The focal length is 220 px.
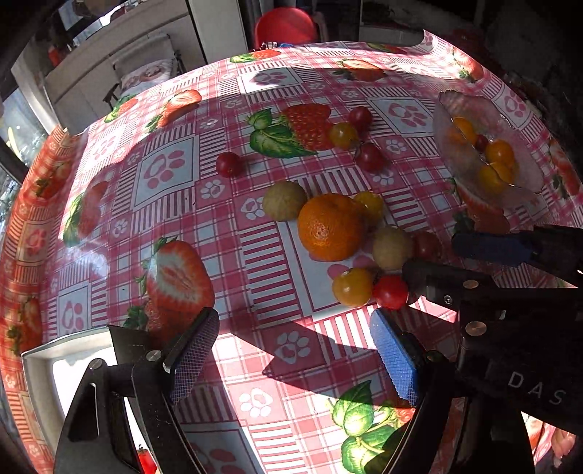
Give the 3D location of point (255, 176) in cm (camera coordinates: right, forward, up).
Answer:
(-2.9, 16.3, 5.5)

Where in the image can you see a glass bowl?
(446, 145)

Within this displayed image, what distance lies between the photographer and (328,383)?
0.354 ft

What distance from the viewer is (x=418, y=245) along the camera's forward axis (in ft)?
0.383

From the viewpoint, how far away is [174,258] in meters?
0.141

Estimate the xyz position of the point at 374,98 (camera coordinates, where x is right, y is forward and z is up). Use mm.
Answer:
(89, 200, 167)

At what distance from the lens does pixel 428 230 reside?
0.139 m

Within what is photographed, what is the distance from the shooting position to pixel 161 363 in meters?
0.068

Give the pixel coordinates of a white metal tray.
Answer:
(39, 368)

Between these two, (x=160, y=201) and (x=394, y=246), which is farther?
(x=160, y=201)

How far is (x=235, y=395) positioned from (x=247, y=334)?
0.128 feet

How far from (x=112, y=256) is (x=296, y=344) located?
0.547 feet

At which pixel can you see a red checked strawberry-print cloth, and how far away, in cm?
(175, 171), 17.2 cm

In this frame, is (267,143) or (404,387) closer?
(404,387)

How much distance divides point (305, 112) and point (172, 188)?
143 mm

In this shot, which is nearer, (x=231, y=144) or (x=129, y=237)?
(x=129, y=237)

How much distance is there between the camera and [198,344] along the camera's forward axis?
3.49 inches

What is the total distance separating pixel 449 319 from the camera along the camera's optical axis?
0.114 m

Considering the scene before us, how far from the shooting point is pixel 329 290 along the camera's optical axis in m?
0.128

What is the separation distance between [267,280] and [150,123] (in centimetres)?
26.2
